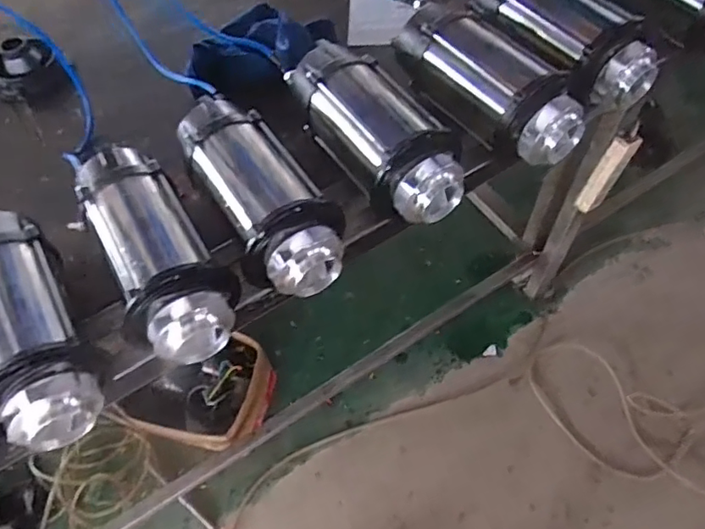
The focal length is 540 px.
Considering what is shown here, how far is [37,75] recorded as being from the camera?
972 mm

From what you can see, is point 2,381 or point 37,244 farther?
point 37,244

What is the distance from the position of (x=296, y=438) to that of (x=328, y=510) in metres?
0.197

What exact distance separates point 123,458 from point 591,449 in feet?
3.949

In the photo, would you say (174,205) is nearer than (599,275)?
Yes

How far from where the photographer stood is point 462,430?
139.8cm

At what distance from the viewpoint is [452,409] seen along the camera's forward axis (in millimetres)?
1432

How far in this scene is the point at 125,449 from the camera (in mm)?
1404

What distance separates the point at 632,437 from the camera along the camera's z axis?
138.0cm

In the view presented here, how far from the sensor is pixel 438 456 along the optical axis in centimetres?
135.1

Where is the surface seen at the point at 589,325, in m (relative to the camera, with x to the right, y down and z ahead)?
(0.668, 0.174, 1.555)

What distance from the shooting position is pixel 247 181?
70.6 centimetres

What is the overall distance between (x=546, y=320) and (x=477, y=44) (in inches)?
38.21

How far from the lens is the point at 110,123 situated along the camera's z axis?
0.936m

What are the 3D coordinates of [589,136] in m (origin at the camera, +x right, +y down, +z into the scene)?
(0.473, -0.255, 1.100)

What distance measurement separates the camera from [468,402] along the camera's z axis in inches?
56.83

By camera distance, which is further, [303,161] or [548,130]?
[303,161]

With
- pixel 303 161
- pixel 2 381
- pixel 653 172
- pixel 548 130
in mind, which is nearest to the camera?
pixel 2 381

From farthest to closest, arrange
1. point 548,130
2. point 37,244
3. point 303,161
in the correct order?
point 303,161 > point 548,130 > point 37,244

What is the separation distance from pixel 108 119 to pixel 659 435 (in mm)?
1443

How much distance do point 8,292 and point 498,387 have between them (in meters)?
1.190

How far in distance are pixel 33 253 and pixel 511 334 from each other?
1254 millimetres

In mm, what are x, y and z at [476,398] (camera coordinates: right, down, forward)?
(328, 354, 1451)
